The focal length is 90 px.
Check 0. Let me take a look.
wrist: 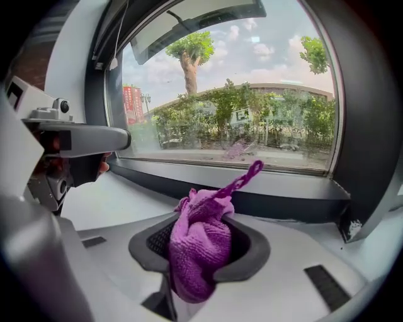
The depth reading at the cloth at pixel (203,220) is 7.8 centimetres.
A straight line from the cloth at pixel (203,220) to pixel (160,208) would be 12.7 centimetres long.
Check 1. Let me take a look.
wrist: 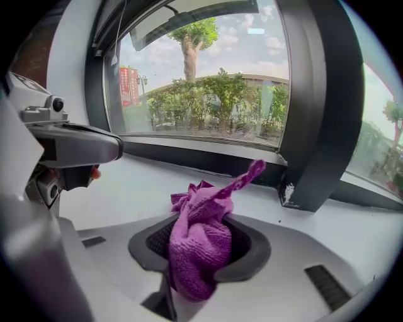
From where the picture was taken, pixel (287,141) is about 16.3 centimetres away.
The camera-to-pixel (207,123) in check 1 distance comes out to 25.2 centimetres.
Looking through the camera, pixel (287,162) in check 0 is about 14.8 centimetres away.
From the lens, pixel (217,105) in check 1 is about 21.9 centimetres away.
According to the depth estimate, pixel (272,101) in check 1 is 15.8 centimetres from the camera.
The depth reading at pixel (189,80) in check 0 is 18.0 centimetres.
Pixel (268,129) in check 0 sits 14.9 centimetres from the camera.
